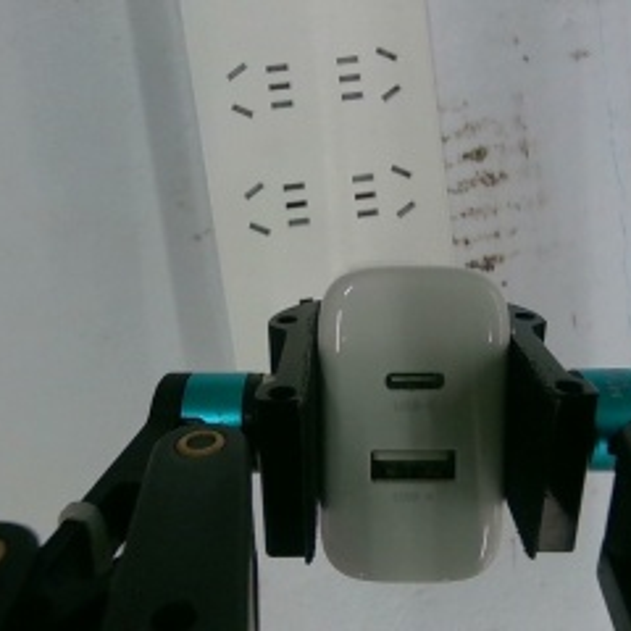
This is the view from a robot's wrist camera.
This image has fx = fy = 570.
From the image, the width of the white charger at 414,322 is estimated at 29 millimetres.
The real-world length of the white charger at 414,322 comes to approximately 52 millimetres.
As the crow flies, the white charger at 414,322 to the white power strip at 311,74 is 142 millimetres.
